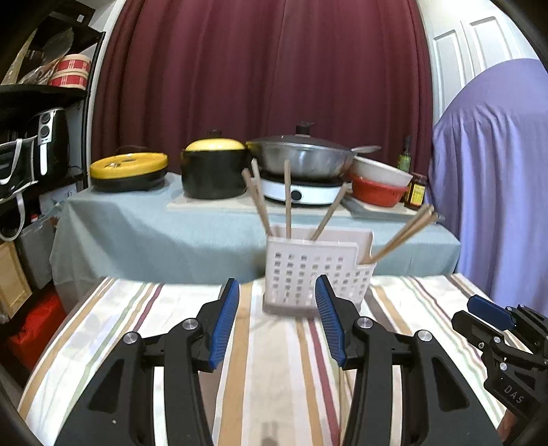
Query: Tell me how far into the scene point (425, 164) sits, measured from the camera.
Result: 77.7 centimetres
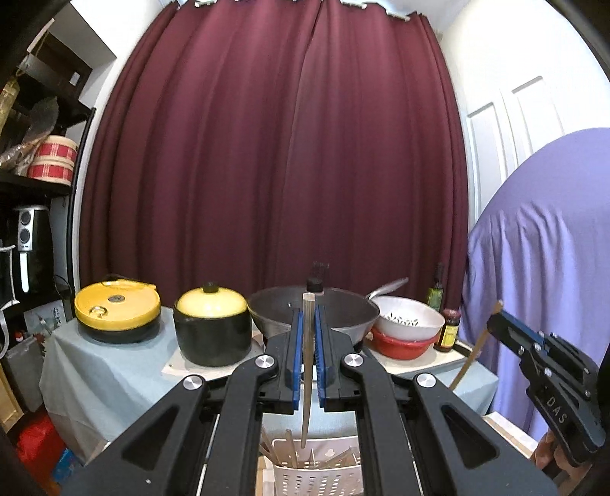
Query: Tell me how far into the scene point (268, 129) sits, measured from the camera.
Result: 84.1 centimetres
